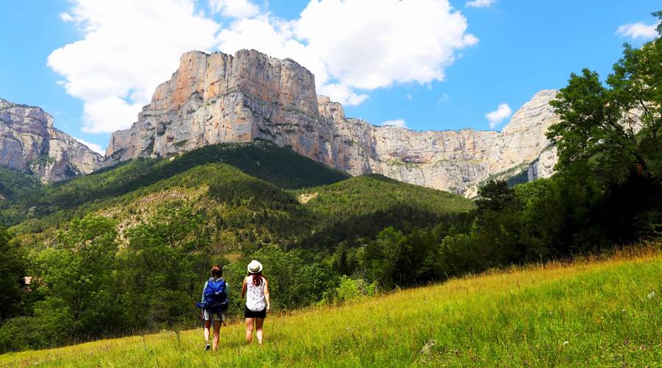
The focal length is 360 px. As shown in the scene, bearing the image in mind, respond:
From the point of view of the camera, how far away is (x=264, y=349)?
235 inches

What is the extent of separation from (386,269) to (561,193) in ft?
50.4

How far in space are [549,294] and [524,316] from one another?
1651 mm

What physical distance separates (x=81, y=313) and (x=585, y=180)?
38103 millimetres

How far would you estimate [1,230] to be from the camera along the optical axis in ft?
111

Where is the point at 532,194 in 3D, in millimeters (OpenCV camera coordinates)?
(36545, 1937, 64500)

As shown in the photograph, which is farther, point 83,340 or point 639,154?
point 83,340

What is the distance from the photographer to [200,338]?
31.2 ft

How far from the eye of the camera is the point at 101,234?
30906 mm

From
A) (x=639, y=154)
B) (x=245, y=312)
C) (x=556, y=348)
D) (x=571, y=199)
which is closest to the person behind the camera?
(x=556, y=348)

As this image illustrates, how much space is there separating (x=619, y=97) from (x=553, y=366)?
24095mm

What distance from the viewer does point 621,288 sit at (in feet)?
18.1

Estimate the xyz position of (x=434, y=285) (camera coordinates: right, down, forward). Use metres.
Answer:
(4.38, 4.29, 15.05)

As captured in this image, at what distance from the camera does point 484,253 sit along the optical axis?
28719 mm

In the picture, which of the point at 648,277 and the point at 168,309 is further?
the point at 168,309

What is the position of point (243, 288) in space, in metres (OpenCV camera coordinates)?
(-2.06, 2.46, 8.33)

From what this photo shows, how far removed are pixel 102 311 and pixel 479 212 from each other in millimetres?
58681

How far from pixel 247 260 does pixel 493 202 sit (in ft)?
130

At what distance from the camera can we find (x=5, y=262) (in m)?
32.5

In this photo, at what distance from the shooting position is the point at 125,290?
31.6 meters

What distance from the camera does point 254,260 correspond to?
8.78m

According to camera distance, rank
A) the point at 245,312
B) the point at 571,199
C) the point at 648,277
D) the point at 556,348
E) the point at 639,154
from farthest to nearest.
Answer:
the point at 571,199, the point at 639,154, the point at 245,312, the point at 648,277, the point at 556,348

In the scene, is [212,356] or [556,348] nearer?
[556,348]
